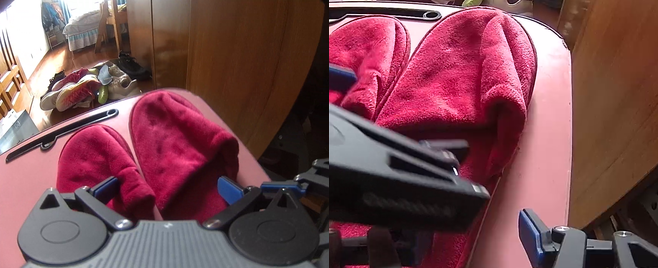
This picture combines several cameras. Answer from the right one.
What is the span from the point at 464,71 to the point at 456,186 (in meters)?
0.132

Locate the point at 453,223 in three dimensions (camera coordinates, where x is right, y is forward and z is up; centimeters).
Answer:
(-1.4, 9.9, -3.2)

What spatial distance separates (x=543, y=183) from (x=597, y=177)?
4.51 inches

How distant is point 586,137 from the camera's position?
12.53 inches

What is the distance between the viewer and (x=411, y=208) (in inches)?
3.29

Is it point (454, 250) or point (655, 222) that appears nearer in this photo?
point (454, 250)

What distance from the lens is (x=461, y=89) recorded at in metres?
0.202

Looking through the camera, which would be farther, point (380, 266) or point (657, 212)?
point (657, 212)

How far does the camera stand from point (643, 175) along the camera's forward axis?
0.198 metres

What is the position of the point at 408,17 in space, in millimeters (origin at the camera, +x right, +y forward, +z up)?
(-95, 298, 134)

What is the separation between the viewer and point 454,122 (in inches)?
7.19

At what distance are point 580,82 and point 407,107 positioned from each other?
23.5cm

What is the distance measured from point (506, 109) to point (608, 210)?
15.5cm

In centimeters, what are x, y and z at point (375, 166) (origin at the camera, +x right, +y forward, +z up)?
(-3.3, 7.5, -0.9)

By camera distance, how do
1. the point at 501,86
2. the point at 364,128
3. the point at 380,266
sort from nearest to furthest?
1. the point at 380,266
2. the point at 364,128
3. the point at 501,86

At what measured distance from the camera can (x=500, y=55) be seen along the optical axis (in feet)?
0.656

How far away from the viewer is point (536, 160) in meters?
0.202

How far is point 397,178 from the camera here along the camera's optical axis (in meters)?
0.077

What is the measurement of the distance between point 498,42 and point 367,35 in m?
0.121

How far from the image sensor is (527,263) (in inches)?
6.22

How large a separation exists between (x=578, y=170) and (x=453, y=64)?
7.92 inches

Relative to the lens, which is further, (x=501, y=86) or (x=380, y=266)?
(x=501, y=86)

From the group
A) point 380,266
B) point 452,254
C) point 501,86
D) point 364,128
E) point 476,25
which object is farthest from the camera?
point 476,25
